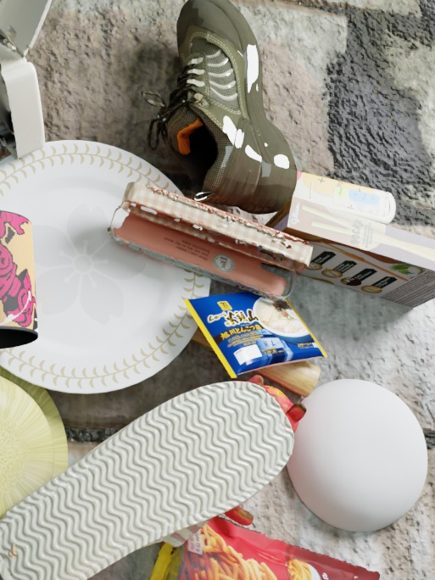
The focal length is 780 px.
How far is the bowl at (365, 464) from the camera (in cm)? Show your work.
Edges: (357, 379), (357, 532)
Actual span ≈ 14.8 cm
Span in the image = 532 - 379 = 153 px
Distance = focal length × actual span / span in the image = 780 × 14.8 / 153 = 75.5 cm
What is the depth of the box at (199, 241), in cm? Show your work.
Edges: (119, 206), (300, 271)
Actual span ≈ 17.7 cm
Span in the image = √((300 - 119)² + (271 - 206)²) = 192 px
Distance = focal length × actual span / span in the image = 780 × 17.7 / 192 = 71.9 cm
